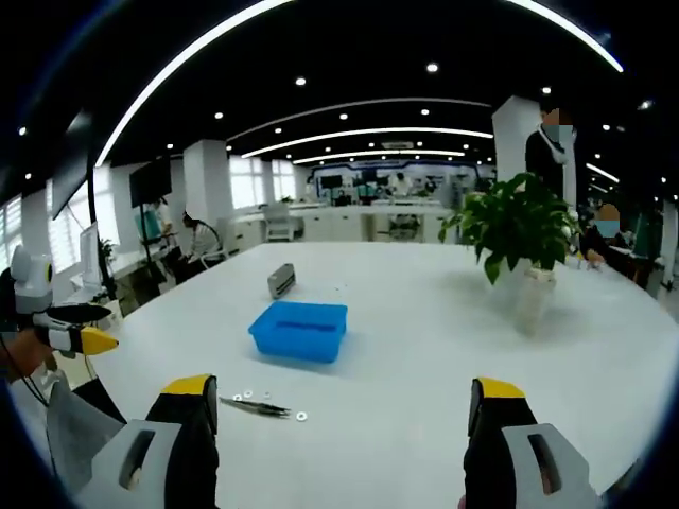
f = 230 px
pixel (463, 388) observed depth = 27.7 cm
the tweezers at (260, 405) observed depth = 27.7 cm
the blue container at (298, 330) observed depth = 46.5 cm
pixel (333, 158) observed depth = 528.5 cm
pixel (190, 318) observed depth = 51.6 cm
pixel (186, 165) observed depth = 340.0 cm
